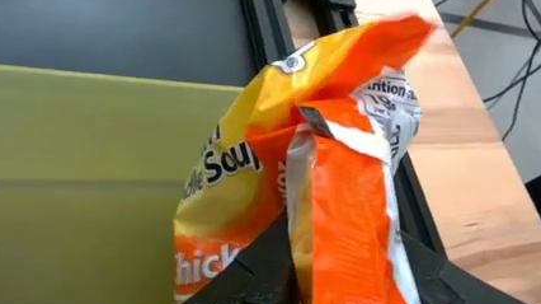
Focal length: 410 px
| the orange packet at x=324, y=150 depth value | 79 mm |
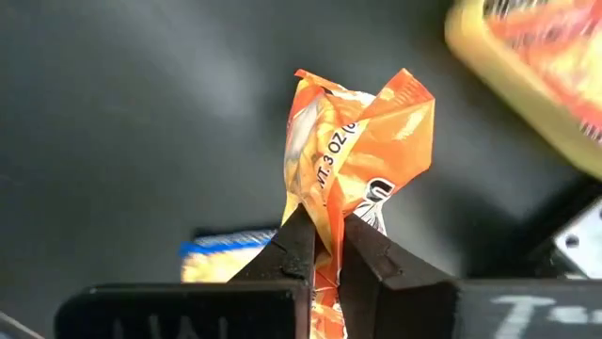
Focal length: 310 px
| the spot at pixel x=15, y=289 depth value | 286 mm |
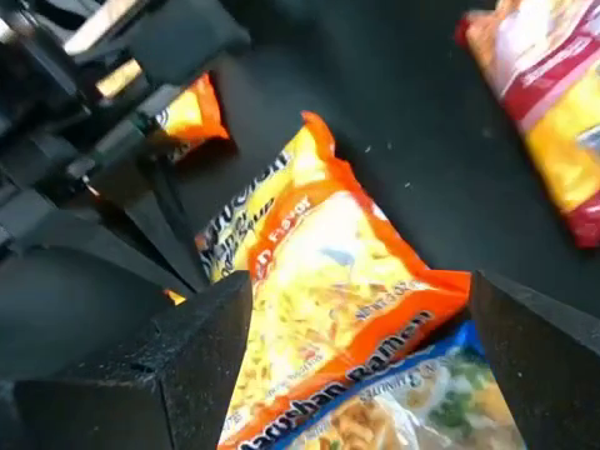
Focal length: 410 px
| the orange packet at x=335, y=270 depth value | 151 mm |
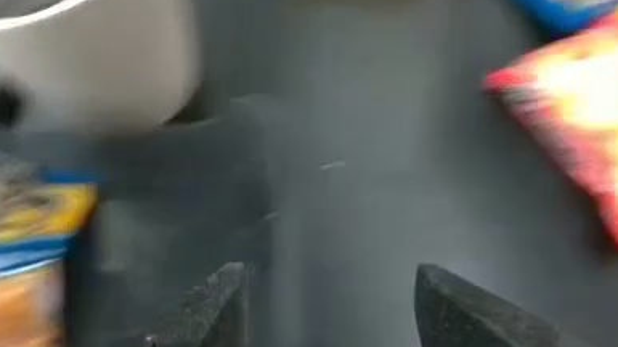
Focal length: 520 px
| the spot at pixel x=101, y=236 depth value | 304 mm |
